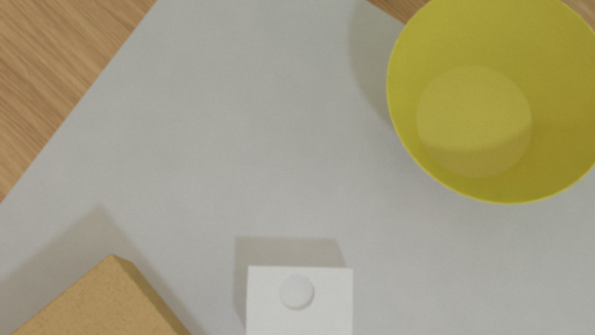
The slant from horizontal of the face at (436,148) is 0 deg.
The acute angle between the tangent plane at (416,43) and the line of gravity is 25 deg.
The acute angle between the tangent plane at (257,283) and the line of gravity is 90 deg.
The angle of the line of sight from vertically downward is 14 deg.
